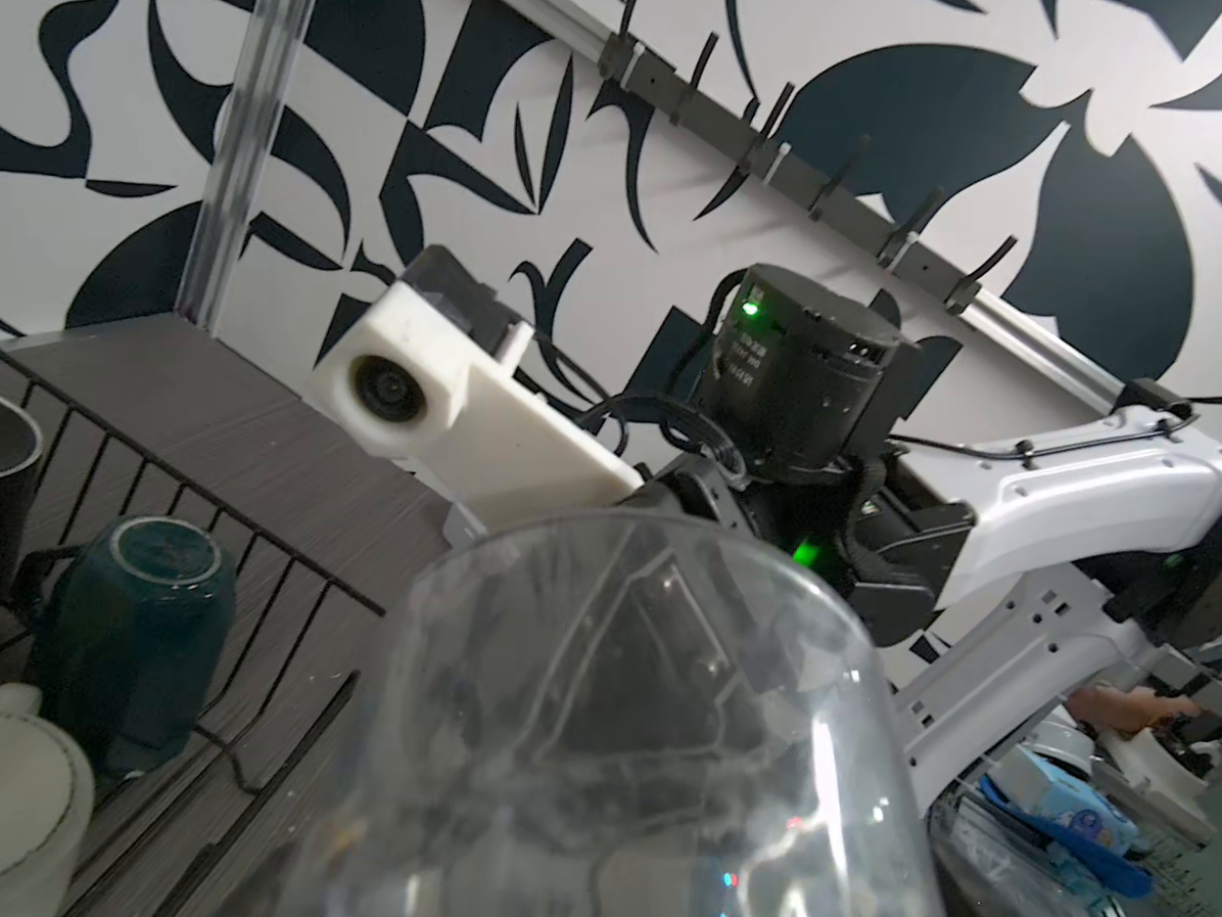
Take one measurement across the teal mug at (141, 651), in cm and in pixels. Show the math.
Real size ≈ 11.9 cm
Edges: (96, 535), (180, 752)
Size in the image = √((180 − 96)² + (752 − 535)²) = 233 px
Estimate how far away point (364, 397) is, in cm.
17.7
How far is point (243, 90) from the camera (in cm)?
71.0
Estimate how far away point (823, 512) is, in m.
0.268
